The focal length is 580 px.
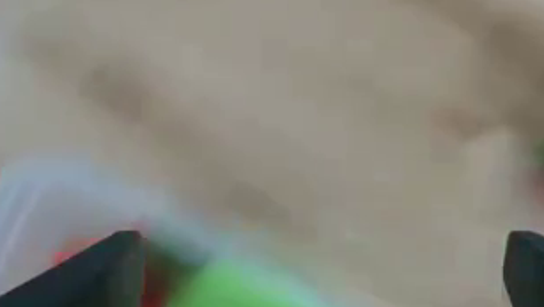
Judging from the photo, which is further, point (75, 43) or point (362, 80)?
point (75, 43)

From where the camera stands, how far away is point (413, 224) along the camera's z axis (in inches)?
10.13

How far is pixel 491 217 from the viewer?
25.2 centimetres

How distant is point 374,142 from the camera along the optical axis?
0.852 ft

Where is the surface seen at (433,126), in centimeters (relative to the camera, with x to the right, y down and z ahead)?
(7.2, -1.2, 25.6)

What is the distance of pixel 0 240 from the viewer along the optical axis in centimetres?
28.8

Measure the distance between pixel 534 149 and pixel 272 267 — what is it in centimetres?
12.8

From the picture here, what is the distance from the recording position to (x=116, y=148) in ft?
0.914

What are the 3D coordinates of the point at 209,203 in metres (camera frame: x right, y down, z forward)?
(-0.029, 0.023, 0.272)

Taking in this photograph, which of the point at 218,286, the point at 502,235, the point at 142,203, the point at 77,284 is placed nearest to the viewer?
the point at 77,284

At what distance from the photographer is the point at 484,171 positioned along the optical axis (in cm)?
25.2

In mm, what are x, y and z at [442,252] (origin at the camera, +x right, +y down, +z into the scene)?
(76, 44, 256)

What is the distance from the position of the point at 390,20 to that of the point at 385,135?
0.170 feet

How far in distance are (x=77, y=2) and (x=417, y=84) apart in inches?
6.56

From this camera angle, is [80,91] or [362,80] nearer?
[362,80]

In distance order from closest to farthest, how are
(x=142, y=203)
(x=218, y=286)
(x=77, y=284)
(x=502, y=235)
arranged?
(x=77, y=284) < (x=218, y=286) < (x=502, y=235) < (x=142, y=203)

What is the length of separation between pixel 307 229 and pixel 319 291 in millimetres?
29

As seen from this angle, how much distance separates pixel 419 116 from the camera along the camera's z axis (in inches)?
10.10

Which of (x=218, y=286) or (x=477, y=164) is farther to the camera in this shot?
(x=477, y=164)

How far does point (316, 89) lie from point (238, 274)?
91 mm

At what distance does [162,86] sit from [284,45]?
0.200 ft

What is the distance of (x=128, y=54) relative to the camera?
277 mm

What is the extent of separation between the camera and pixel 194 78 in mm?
272
